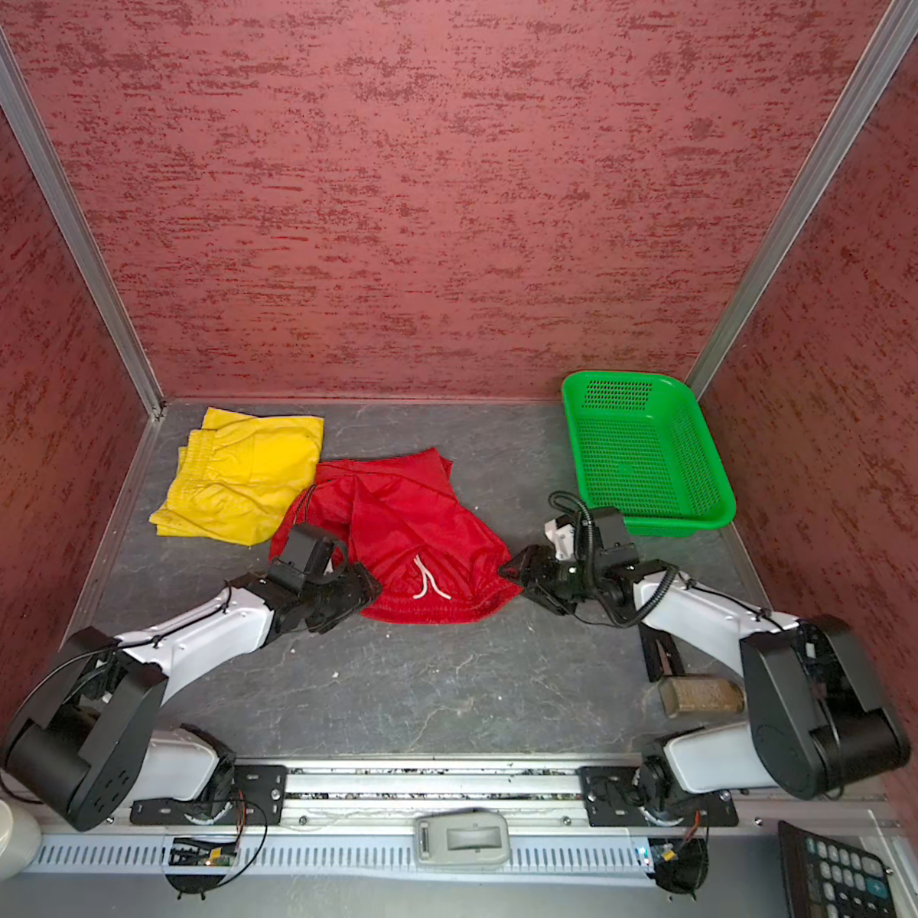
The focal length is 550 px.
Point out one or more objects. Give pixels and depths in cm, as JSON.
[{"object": "black calculator", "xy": [822, 878], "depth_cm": 68.1}, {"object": "small wooden block", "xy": [679, 695], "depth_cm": 80.0}]
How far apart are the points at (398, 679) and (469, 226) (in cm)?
75.6
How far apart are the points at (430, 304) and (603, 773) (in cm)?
81.8
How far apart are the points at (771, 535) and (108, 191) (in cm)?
128.8
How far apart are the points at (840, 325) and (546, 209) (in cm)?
48.3
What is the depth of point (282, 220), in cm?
94.2
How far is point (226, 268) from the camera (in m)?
1.017
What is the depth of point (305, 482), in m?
1.061
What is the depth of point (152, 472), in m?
1.157
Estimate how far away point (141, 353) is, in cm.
116.3
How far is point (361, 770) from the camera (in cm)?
78.3
